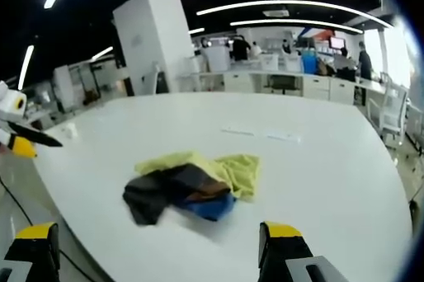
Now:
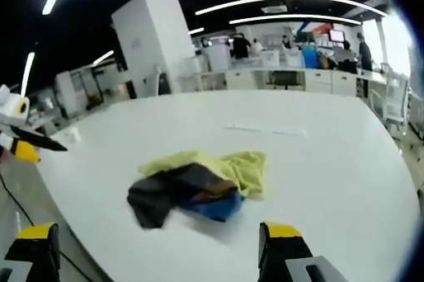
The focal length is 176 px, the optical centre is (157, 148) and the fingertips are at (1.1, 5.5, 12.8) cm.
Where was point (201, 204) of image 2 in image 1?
[195, 204]
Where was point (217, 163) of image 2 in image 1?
[211, 165]
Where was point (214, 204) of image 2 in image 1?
[208, 204]
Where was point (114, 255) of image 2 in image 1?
[110, 251]
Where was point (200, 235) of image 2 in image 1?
[193, 233]
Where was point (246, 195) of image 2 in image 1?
[238, 197]
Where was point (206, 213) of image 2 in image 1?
[199, 213]
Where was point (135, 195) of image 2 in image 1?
[131, 193]
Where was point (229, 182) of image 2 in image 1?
[223, 184]
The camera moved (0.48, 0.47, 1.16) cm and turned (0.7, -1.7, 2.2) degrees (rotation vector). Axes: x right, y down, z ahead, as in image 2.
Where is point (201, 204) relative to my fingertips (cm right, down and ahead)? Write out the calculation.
Match in image 1: (195, 204)
Lens distortion: small
Without the rotation = (195, 204) rotated by (-0.7, 1.7, -2.2) degrees = (203, 205)
Parallax in x = 203 - 201 = 2 px, too small to triangulate
Depth: about 28.3 cm
Right of the camera: about 7.6 cm
Down from the camera: about 9.6 cm
From the fingertips = (right, down, depth) - fingertips = (7.6, 9.6, 28.3) - (1.1, 5.5, 12.8) = (6.5, 4.1, 15.5) cm
If I closed now, would that point be between the fingertips? no
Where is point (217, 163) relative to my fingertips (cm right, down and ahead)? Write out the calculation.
Match in image 1: (211, 165)
Lens distortion: small
Without the rotation = (211, 165) rotated by (-0.7, 1.7, -2.2) degrees = (217, 165)
Parallax in y = 165 - 163 = 2 px, too small to triangulate
Depth: about 36.2 cm
Right of the camera: about 12.9 cm
Down from the camera: about 3.2 cm
From the fingertips = (right, down, depth) - fingertips = (12.9, 3.2, 36.2) - (1.1, 5.5, 12.8) = (11.8, -2.3, 23.4) cm
If I closed now, would that point be between the fingertips? no
